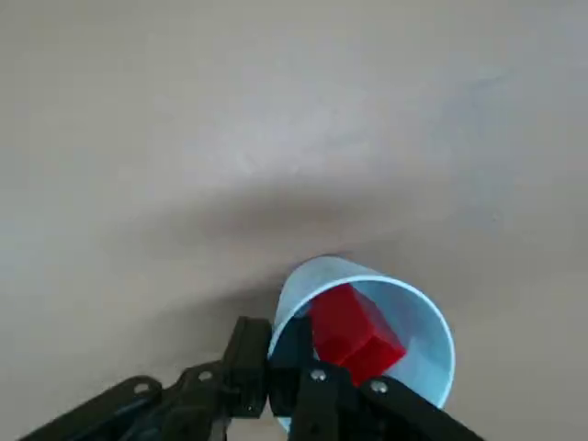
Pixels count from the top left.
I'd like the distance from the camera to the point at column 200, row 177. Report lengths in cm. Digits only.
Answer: 21.7
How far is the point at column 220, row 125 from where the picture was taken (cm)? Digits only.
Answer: 21.3
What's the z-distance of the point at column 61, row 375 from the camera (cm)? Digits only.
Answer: 23.3
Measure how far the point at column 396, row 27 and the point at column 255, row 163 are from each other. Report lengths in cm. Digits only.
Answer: 11.6
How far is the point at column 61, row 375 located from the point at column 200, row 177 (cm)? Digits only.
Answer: 16.2
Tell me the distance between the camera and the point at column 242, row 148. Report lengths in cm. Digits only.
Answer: 21.5
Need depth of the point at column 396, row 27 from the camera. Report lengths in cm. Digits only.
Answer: 20.8
